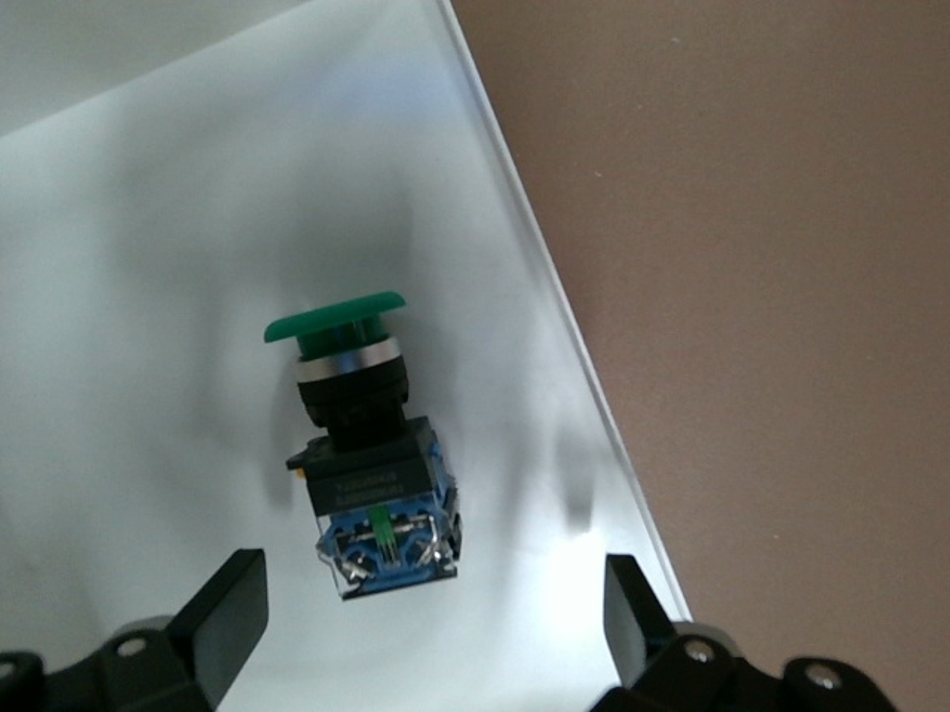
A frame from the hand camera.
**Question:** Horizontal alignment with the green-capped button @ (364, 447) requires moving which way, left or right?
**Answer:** left

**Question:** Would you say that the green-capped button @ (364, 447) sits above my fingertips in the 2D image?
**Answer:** yes

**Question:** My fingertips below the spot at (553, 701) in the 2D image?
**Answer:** no

